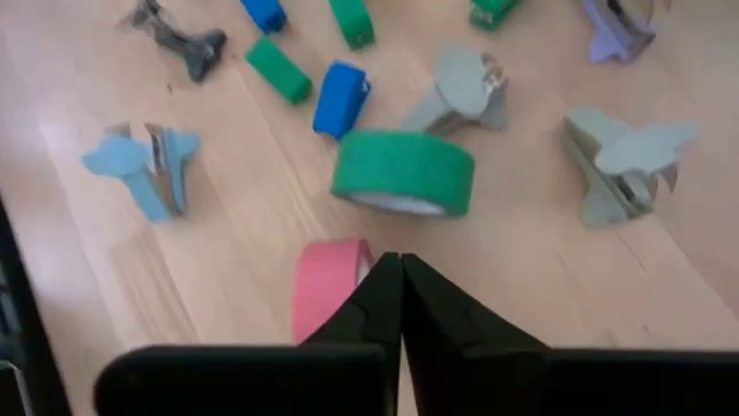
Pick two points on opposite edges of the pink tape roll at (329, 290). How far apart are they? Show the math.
True size ≈ 3.8 cm
Edges: (292, 315), (353, 239)
Apparent size = sqrt((353 - 292)^2 + (315 - 239)^2) = 97 px
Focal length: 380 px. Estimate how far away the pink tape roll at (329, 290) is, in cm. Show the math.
Distance from the camera = focal length * true size / apparent size = 380 * 3.8 / 97 = 14.9 cm
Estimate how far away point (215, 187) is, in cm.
22.2
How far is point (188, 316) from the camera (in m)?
0.21
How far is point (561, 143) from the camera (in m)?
0.19
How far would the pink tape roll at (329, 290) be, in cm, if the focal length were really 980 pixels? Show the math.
Distance from the camera = focal length * true size / apparent size = 980 * 3.8 / 97 = 38.4 cm
